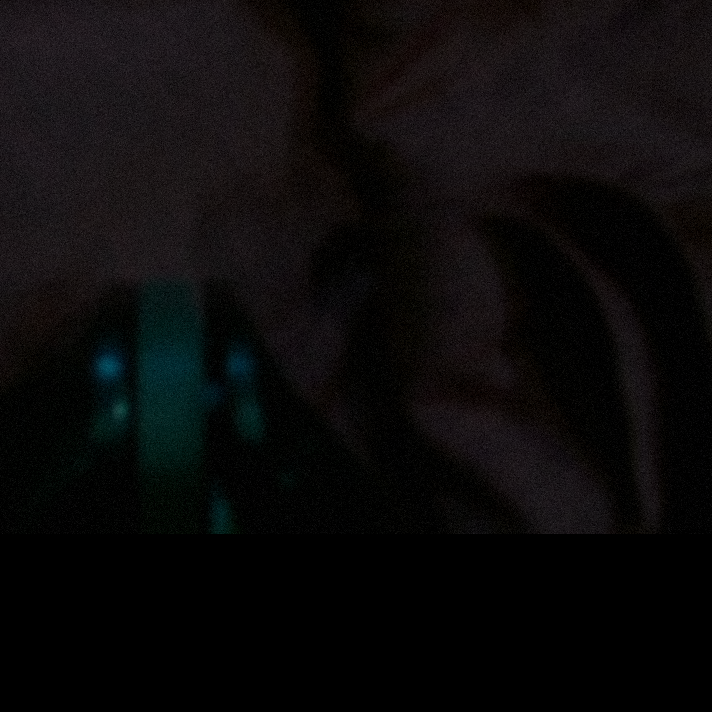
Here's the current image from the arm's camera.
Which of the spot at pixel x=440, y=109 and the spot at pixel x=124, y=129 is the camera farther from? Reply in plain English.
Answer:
When the spot at pixel x=440, y=109 and the spot at pixel x=124, y=129 are compared by camera distance, the farther is the spot at pixel x=440, y=109.
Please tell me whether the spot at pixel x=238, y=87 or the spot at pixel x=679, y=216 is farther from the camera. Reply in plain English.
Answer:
Comparing the spot at pixel x=238, y=87 with the spot at pixel x=679, y=216, the object at greater depth is the spot at pixel x=679, y=216.
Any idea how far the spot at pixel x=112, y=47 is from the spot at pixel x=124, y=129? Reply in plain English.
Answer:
The 3D distance between the spot at pixel x=112, y=47 and the spot at pixel x=124, y=129 comes to 12 mm.
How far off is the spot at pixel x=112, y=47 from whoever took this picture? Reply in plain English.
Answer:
The estimated depth of the spot at pixel x=112, y=47 from the camera is 118 mm.
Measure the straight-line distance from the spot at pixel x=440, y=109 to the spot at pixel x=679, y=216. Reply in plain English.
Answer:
As the crow flies, the spot at pixel x=440, y=109 to the spot at pixel x=679, y=216 is 51 mm.
